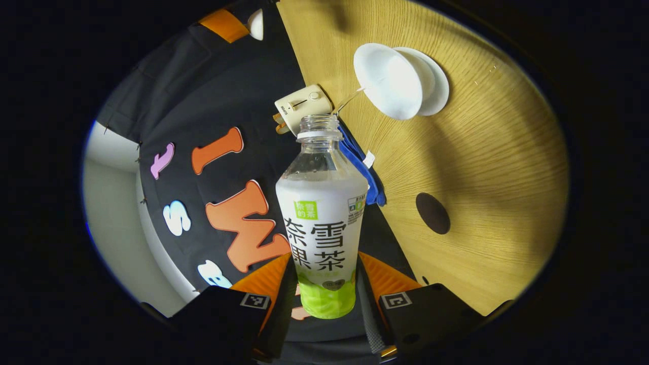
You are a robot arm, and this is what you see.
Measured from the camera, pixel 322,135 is 91 mm away.
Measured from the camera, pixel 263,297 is 67 mm away.
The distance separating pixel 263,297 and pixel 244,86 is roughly 797 mm.
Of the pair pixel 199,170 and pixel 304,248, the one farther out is pixel 199,170.
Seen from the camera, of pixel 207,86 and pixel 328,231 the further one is pixel 207,86.
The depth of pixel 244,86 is 529 mm.
